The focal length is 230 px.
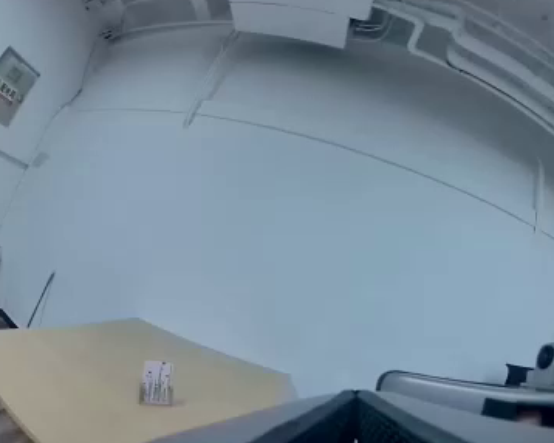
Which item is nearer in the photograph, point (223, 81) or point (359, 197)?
point (359, 197)

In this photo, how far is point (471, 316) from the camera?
97.4cm

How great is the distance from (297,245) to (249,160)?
23.78 inches

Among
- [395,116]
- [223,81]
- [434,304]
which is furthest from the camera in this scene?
[223,81]

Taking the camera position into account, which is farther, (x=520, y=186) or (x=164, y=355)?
(x=520, y=186)

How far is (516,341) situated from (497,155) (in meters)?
1.367

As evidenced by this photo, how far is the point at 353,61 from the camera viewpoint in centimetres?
162.9

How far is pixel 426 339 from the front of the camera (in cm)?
99.7

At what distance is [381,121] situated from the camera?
1430mm

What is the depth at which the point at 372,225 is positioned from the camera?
124.2 cm

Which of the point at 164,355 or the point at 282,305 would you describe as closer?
the point at 164,355

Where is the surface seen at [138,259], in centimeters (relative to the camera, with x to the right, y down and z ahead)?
(-86.8, 19.9, 144.1)

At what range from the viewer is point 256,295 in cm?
124.8

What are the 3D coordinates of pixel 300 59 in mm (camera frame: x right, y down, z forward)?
(112, -1233, 1695)

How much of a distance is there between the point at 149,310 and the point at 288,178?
1128 mm

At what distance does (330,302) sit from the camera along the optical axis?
116.3cm

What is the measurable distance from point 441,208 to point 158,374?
158.4cm

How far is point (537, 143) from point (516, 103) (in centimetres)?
68.5

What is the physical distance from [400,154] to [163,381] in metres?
1.617

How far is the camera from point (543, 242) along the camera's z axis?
38.64 inches

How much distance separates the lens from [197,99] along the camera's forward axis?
1654mm

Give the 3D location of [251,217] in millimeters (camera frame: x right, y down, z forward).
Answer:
(-144, -23, 1375)

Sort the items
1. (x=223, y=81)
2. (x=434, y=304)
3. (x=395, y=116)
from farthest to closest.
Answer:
1. (x=223, y=81)
2. (x=395, y=116)
3. (x=434, y=304)
